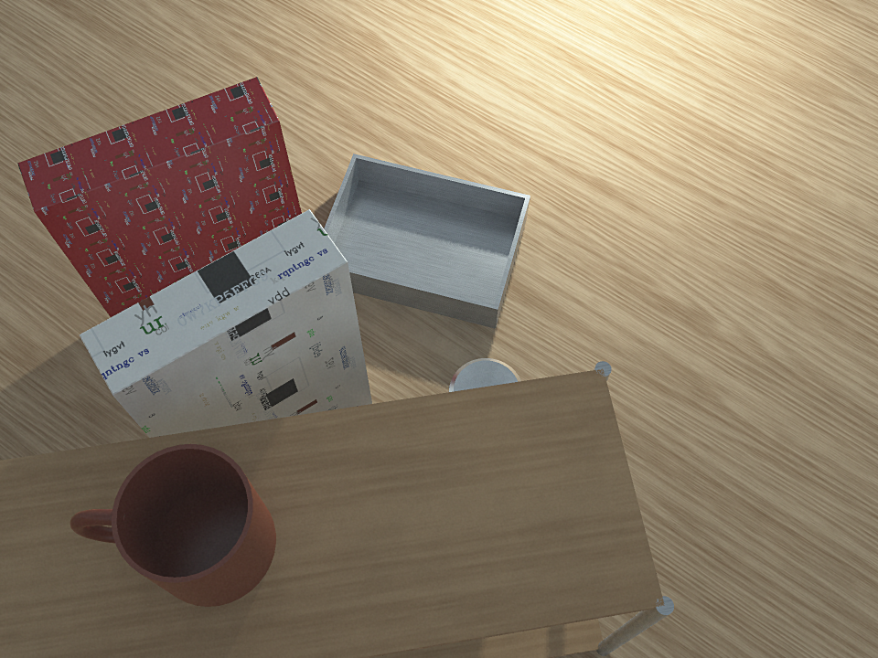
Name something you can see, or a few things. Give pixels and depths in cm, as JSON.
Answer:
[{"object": "tray", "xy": [427, 238], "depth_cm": 101.1}]

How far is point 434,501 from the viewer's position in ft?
2.092

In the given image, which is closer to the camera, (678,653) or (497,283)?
(678,653)

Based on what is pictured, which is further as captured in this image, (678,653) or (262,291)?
(678,653)

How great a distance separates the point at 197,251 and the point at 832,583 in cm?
66.4

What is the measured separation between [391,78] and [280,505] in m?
0.637

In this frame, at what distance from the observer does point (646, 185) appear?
104.5cm

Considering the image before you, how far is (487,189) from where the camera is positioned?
0.990m

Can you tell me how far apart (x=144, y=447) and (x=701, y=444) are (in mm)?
537

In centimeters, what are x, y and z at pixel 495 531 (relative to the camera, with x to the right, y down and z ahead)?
(3.8, 13.7, 62.9)

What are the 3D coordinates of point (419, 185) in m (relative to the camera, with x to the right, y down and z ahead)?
(-0.022, -0.158, 1.020)

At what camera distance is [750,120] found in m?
1.085

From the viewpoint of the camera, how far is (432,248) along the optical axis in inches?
39.62

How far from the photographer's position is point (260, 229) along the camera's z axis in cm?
87.3

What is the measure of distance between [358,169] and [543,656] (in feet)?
1.775

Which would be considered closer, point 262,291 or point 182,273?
point 262,291

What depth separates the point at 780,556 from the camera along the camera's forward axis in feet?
2.850

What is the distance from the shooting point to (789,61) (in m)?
1.123
